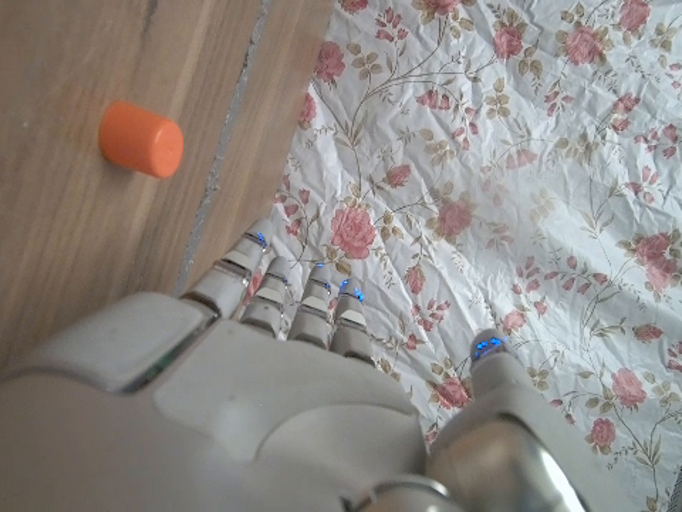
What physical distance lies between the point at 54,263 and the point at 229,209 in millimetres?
194

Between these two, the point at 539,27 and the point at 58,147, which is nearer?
the point at 58,147

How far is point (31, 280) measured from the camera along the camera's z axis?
0.126m

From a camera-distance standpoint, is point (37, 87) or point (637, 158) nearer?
point (37, 87)

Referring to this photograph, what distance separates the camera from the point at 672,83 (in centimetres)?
53.8

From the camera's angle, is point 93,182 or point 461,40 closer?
point 93,182

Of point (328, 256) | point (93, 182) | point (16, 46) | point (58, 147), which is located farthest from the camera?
point (328, 256)

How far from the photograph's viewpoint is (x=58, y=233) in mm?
133

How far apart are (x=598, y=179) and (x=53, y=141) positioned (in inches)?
27.25

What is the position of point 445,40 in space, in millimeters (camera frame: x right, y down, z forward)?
(169, -321, 530)

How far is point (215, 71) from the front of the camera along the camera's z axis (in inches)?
8.71

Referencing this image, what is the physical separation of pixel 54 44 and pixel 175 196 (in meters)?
0.111

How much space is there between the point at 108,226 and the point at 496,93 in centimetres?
57.9

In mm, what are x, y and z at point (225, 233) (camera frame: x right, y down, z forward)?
(-121, -21, 332)

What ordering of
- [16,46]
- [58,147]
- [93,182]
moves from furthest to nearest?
[93,182] > [58,147] > [16,46]

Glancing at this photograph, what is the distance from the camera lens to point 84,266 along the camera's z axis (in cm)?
15.2

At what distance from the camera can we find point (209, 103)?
226 millimetres

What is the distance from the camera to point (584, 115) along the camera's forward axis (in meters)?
0.541

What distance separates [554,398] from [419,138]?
1.524 feet

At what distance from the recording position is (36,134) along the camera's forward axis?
0.369ft

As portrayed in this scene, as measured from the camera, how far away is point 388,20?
1.748ft

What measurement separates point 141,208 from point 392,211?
0.415m

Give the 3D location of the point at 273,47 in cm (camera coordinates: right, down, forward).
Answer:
(-6.7, -18.8, 31.9)
